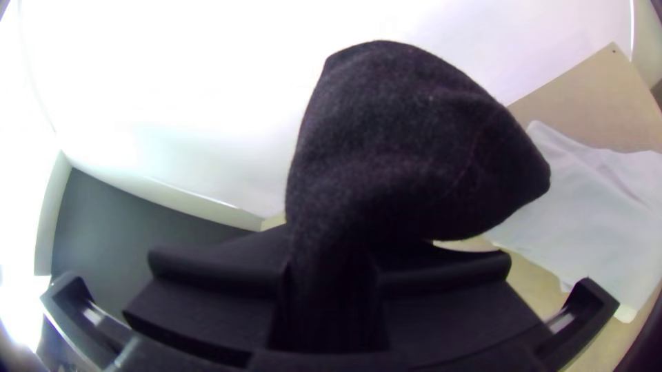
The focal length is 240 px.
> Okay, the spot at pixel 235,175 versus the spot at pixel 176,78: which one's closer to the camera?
the spot at pixel 176,78
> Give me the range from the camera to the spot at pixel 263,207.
approximately 113.6 cm
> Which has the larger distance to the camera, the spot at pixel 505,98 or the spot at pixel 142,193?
the spot at pixel 142,193
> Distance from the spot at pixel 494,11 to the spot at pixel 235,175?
approximately 92.2 cm
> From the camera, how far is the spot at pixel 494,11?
approximately 28.1 cm
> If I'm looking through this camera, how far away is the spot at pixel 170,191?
approximately 108.6 cm
